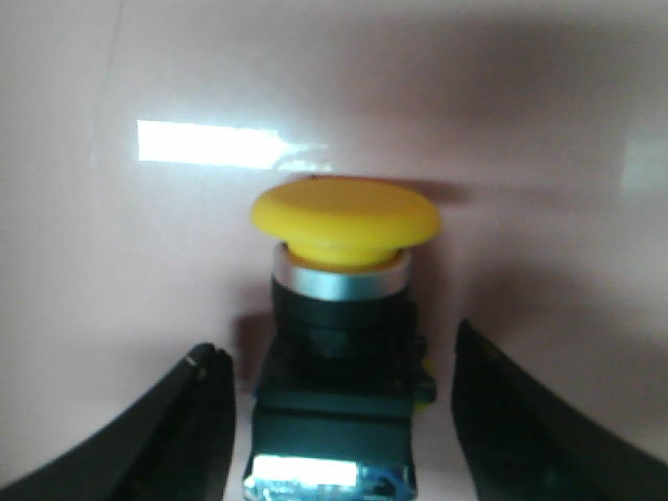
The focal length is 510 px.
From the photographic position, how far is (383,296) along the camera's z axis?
3.90 inches

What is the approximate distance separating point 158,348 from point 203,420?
43 mm

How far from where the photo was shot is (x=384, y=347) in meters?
0.11

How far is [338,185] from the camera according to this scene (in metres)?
0.11

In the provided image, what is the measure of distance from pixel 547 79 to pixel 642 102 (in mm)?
22

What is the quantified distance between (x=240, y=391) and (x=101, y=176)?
0.07 meters

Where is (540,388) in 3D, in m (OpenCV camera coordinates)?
(0.036, 0.026, 0.088)

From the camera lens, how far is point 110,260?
132 millimetres

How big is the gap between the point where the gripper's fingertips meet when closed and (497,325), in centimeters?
4.2

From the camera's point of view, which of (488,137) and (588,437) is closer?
(588,437)

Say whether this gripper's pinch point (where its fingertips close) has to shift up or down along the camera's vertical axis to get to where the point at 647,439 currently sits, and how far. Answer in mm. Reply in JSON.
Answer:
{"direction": "down", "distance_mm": 20}

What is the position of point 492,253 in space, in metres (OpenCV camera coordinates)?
(0.040, 0.004, 0.126)

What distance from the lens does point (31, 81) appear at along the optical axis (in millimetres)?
124

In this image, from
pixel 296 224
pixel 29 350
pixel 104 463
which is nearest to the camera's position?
pixel 104 463

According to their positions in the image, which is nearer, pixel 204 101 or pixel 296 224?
pixel 296 224

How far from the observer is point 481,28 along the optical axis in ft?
0.38

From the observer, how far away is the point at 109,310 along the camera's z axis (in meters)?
0.14

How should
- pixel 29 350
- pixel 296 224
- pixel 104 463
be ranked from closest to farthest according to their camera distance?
pixel 104 463 < pixel 296 224 < pixel 29 350

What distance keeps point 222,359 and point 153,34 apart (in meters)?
0.08

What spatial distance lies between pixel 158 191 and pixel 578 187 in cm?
10.1

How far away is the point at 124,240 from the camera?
13.1 cm

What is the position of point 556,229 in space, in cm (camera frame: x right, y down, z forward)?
(5.4, -0.2, 12.4)

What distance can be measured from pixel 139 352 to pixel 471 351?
3.37 inches

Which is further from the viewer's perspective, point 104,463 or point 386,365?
point 386,365

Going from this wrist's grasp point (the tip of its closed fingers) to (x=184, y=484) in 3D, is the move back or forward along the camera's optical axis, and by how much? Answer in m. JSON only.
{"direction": "back", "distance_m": 0.026}

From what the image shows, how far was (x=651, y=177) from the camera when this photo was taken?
121 mm

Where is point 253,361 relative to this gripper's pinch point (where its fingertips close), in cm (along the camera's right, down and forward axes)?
(-2.3, 0.1, 1.9)
